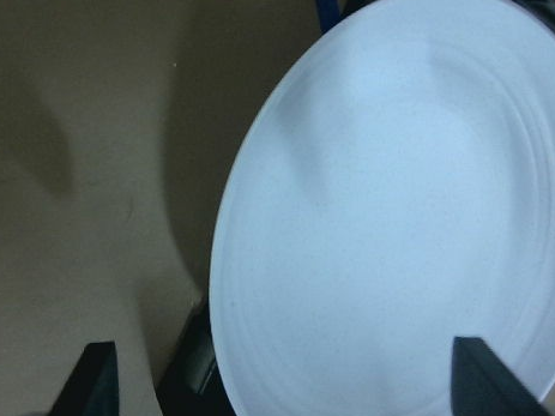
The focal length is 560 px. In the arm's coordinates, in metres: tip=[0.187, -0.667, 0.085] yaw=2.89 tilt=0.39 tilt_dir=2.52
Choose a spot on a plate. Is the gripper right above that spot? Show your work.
Plate: pixel (414, 204)
Where the gripper would land: (231, 291)
Error right in the picture ≈ 0.096 m
Error up in the picture ≈ 0.011 m
Picture right, in the arm's axes = (cos(yaw), sin(yaw)) = (cos(2.89), sin(2.89)) = (-0.969, 0.249)
Picture up, in the arm's axes = (-sin(yaw), cos(yaw)) = (-0.249, -0.969)
Move = error right × picture right + error up × picture up = 0.096 × (-0.969, 0.249) + 0.011 × (-0.249, -0.969) = (-0.096, 0.013) m
Goal = tip + move = (0.187, -0.667) + (-0.096, 0.013) = (0.091, -0.654) m
Distance to move = √((-0.096)² + 0.013²) = 0.097 m
Lined up (within 0.02 m)? 0.097 ≥ 0.02, so no
